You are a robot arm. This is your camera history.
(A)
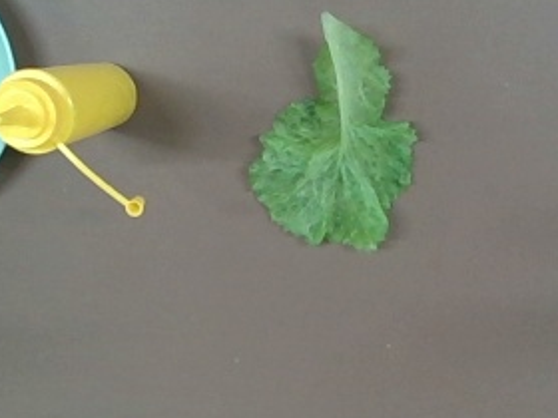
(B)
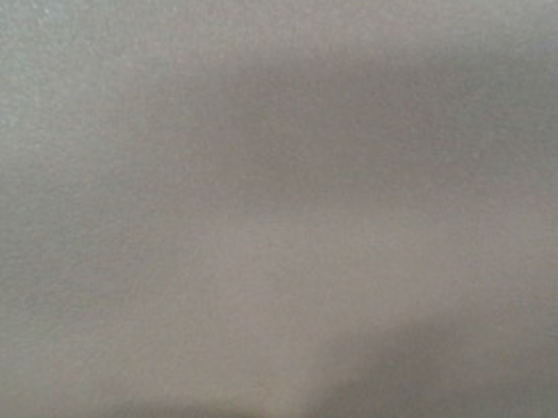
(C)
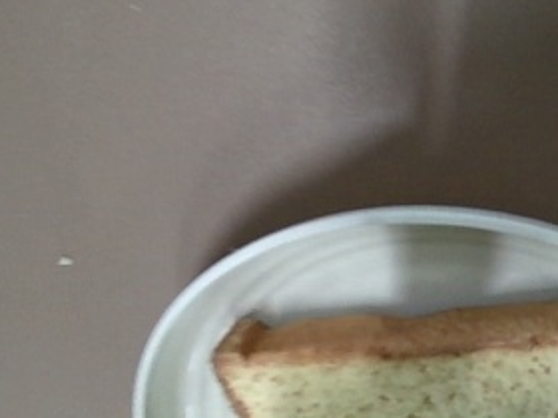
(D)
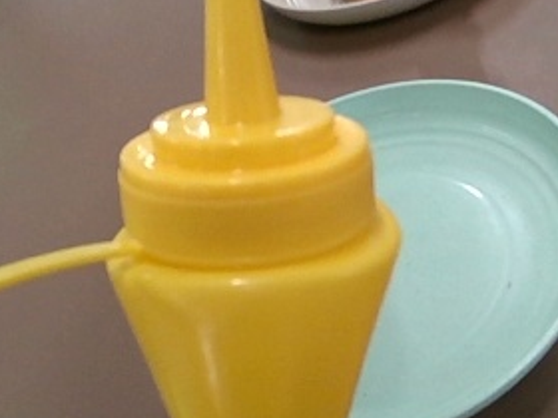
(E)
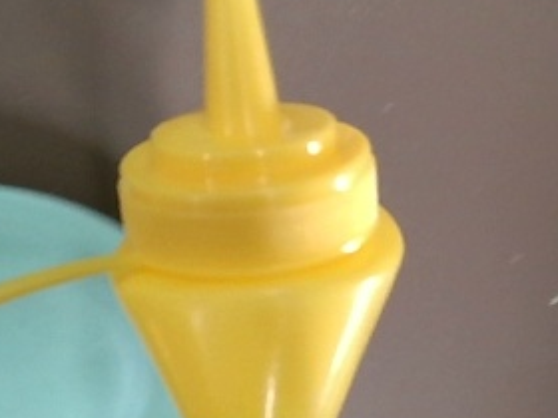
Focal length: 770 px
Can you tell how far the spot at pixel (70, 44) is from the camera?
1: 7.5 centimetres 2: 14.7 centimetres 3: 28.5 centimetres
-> 3
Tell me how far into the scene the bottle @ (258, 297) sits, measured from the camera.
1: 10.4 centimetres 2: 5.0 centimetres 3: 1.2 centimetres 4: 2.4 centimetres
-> 1
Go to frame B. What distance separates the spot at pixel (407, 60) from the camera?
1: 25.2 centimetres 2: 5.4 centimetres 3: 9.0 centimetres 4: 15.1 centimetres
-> 4
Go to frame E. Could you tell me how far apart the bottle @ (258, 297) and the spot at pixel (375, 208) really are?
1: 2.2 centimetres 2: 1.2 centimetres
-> 1
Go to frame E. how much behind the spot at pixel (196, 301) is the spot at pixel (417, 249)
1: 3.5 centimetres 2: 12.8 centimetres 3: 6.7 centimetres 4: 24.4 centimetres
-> 4
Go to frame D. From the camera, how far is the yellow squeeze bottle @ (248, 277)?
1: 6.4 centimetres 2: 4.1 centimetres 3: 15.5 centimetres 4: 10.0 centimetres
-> 4
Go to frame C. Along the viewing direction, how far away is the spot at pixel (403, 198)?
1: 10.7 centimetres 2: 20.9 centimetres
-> 2
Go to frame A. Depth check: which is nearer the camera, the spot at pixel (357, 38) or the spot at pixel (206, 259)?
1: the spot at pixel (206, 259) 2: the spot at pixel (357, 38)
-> 2
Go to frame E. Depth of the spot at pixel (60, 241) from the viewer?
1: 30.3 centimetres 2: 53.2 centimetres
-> 1
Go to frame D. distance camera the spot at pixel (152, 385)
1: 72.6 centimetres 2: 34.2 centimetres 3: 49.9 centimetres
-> 2
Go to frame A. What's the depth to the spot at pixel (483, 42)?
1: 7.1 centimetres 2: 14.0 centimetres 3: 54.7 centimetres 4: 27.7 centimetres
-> 3
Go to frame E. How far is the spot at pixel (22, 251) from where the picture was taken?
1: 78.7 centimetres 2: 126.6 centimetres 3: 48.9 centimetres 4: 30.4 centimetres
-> 4
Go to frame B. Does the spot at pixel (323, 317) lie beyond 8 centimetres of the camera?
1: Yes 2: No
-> 1
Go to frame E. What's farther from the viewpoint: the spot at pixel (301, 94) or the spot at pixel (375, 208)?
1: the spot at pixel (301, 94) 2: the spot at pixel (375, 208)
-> 1
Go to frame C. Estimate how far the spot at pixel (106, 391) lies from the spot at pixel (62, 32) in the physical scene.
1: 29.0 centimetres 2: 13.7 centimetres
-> 2
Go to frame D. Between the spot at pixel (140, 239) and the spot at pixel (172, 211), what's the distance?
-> 0.8 centimetres
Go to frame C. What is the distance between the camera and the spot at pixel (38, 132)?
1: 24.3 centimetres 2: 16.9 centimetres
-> 1
